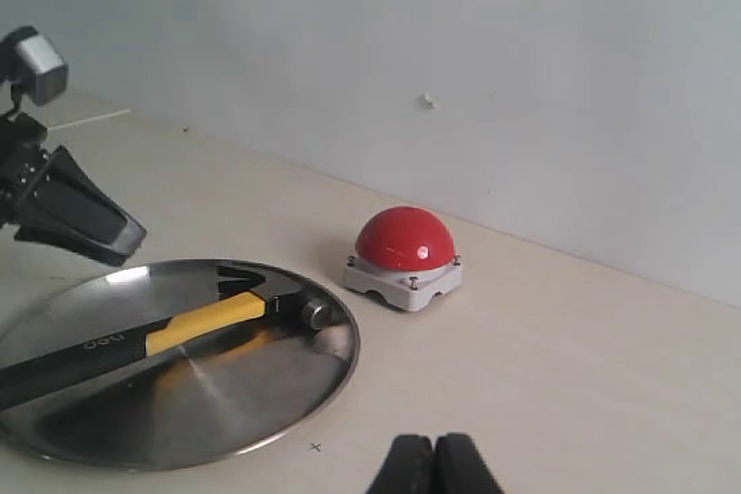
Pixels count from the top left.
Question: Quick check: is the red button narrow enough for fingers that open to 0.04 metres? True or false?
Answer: false

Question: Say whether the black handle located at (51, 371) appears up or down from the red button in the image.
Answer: down

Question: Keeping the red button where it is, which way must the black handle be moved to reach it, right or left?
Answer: right

